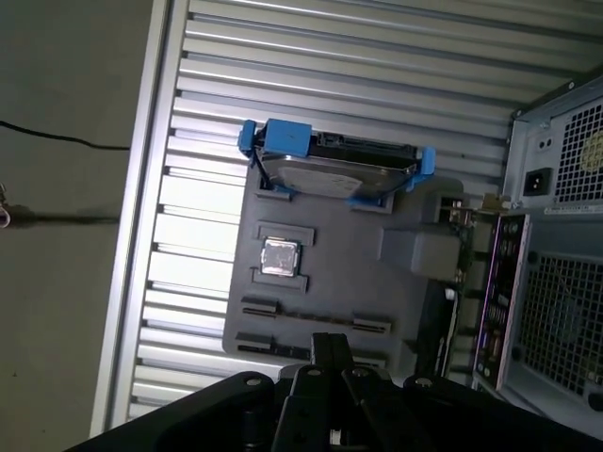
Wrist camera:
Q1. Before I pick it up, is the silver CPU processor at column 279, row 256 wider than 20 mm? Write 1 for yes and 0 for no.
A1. 1

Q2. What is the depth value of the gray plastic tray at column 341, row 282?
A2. The camera is 370 mm from the gray plastic tray at column 341, row 282.

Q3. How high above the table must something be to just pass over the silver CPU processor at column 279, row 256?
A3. It reaches 20 mm.

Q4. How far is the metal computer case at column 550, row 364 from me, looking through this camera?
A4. Maybe 266 mm.

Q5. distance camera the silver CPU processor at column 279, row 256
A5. It's 359 mm away.

